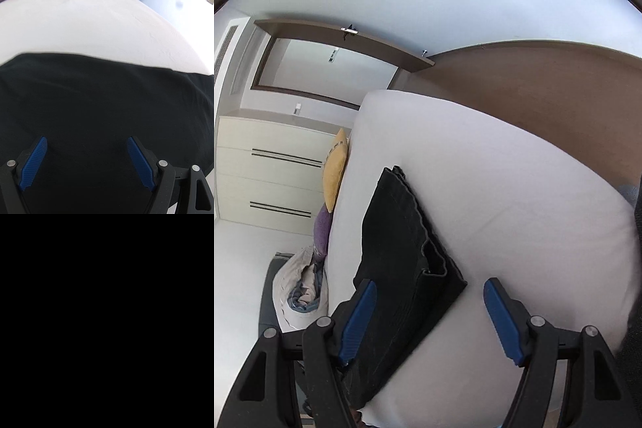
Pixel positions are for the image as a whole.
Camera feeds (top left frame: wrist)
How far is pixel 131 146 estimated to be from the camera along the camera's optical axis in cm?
11.9

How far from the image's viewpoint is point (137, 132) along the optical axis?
0.488 ft

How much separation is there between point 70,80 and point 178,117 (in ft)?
0.544

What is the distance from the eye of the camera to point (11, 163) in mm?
61

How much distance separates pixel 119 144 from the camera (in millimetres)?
138

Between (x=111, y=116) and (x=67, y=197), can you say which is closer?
(x=67, y=197)

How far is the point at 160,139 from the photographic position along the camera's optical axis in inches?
5.92

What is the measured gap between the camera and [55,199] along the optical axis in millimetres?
102

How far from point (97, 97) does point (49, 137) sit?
7.6 cm

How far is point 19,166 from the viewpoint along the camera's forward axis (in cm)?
6.1

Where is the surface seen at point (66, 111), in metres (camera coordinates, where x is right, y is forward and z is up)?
(-0.047, 0.144, -0.005)

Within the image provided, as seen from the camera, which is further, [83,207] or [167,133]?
[167,133]

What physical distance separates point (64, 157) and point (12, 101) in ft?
0.336

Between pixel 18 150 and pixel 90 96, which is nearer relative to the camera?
pixel 18 150

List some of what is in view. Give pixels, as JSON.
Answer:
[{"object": "white bed", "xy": [82, 25]}]

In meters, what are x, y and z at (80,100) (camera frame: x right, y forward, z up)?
(-0.032, 0.152, 0.009)

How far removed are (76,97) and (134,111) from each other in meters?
0.076

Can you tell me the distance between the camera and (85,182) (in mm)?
115
